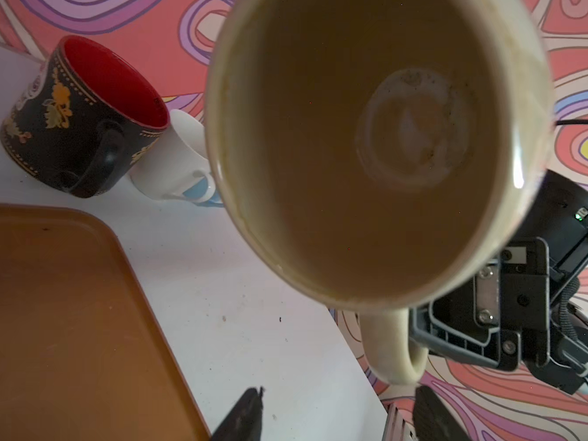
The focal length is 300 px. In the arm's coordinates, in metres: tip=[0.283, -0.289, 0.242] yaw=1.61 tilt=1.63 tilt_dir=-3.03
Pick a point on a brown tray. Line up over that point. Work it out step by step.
Brown tray: at (55, 411)
Spot straight below the gripper: below the image
Offset right in the image ≈ -0.042 m
Offset up in the image ≈ 0.088 m
Image right, in the arm's axes = (cos(yaw), sin(yaw)) = (cos(1.61), sin(1.61)) = (-0.039, 0.999)
Image up, in the arm's axes = (-sin(yaw), cos(yaw)) = (-0.999, -0.039)
Move = offset right × image right + offset up × image up = -0.042 × (-0.039, 0.999) + 0.088 × (-0.999, -0.039) = (-0.086, -0.045) m
New position = tip + move = (0.283, -0.289) + (-0.086, -0.045) = (0.197, -0.334) m
Length of the move = √((-0.086)² + (-0.045)²) = 0.097 m
Lined up before moving (within 0.02 m)? 0.097 ≥ 0.02, so no
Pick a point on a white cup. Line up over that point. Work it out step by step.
White cup: at (172, 167)
Spot straight below the gripper: below the image
Offset right in the image ≈ -0.145 m
Offset up in the image ≈ 0.314 m
Image right, in the arm's axes = (cos(yaw), sin(yaw)) = (cos(1.61), sin(1.61)) = (-0.039, 0.999)
Image up, in the arm's axes = (-sin(yaw), cos(yaw)) = (-0.999, -0.039)
Move = offset right × image right + offset up × image up = -0.145 × (-0.039, 0.999) + 0.314 × (-0.999, -0.039) = (-0.308, -0.157) m
New position = tip + move = (0.283, -0.289) + (-0.308, -0.157) = (-0.025, -0.446) m
Length of the move = √((-0.308)² + (-0.157)²) = 0.346 m
Lined up before moving (within 0.02 m)? 0.346 ≥ 0.02, so no
